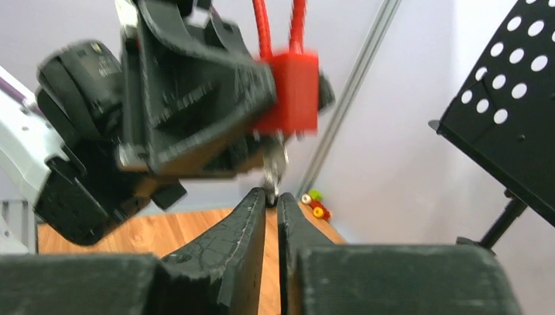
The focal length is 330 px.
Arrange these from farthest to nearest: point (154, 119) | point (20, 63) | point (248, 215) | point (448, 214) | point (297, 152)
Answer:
1. point (297, 152)
2. point (448, 214)
3. point (20, 63)
4. point (154, 119)
5. point (248, 215)

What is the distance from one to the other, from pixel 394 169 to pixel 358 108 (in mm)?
210

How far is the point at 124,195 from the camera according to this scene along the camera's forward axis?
269mm

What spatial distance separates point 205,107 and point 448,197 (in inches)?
29.04

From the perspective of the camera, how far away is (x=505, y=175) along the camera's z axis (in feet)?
1.46

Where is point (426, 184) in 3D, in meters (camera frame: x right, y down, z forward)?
(0.356, 0.064, 0.785)

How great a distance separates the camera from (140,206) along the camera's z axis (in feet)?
0.99

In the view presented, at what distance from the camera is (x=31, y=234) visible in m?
0.61

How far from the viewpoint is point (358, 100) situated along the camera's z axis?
3.125 feet

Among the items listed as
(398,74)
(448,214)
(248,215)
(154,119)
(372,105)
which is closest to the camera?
(248,215)

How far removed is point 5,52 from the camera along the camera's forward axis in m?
0.53

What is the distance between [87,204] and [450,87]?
755 mm

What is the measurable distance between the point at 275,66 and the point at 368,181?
0.84 meters

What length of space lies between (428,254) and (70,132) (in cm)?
28.1

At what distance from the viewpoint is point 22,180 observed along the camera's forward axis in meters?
0.27

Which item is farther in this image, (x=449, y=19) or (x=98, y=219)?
(x=449, y=19)

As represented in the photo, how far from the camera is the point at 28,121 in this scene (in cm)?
27.4

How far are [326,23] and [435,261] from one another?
84.8 centimetres

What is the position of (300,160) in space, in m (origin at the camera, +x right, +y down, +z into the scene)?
(0.073, 0.010, 1.030)

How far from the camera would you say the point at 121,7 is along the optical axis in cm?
20.4

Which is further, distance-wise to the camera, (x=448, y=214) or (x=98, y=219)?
(x=448, y=214)

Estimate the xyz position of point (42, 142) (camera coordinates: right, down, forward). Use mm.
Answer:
(-188, -12, 268)

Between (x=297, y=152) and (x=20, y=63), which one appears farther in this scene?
(x=297, y=152)
